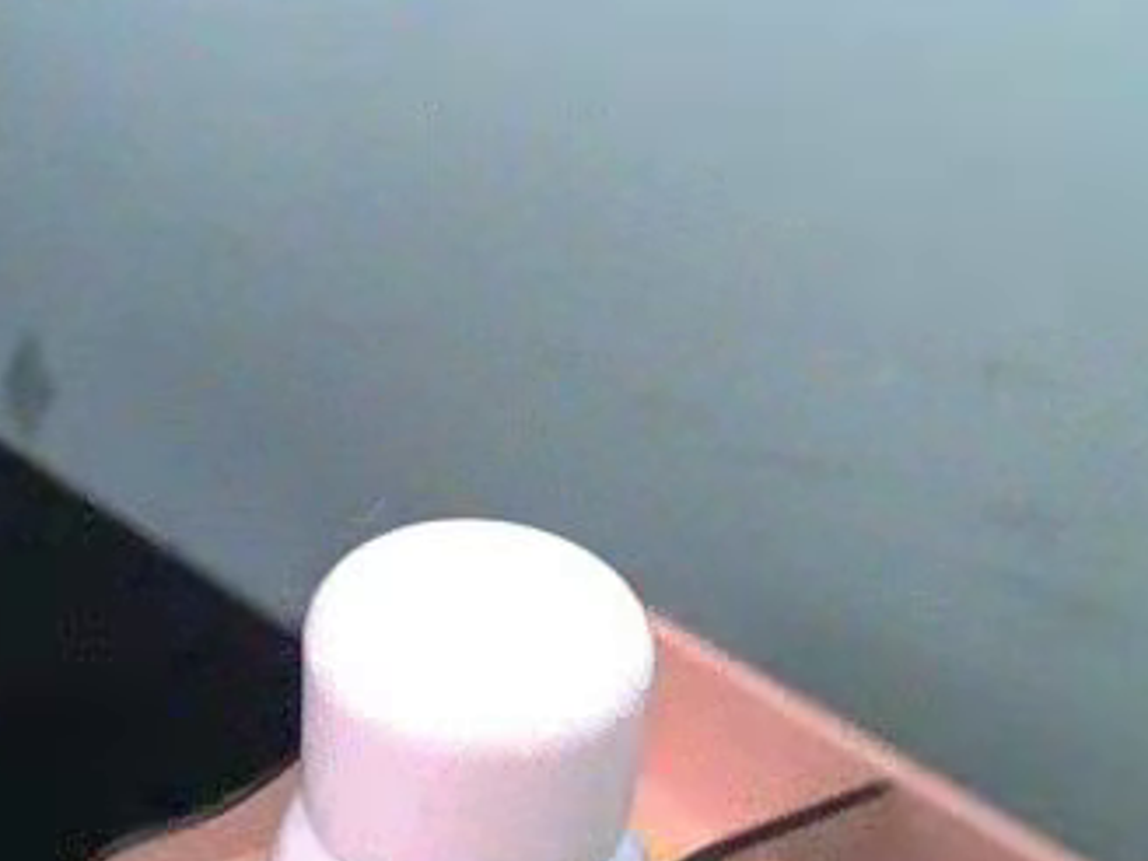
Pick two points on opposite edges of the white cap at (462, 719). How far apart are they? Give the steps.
Actual size ≈ 3.1 cm
Opposite edges: (302, 719), (642, 719)
Size in pixels = 642 − 302 = 340 px
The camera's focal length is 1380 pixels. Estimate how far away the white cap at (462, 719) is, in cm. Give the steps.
Distance from the camera = focal length × actual size ÷ size in pixels = 1380 × 3.1 ÷ 340 = 12.6 cm
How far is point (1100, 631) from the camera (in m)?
0.40
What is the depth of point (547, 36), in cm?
50.9
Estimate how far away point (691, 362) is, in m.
0.49
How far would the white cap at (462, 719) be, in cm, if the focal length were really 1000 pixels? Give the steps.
Distance from the camera = focal length × actual size ÷ size in pixels = 1000 × 3.1 ÷ 340 = 9.1 cm
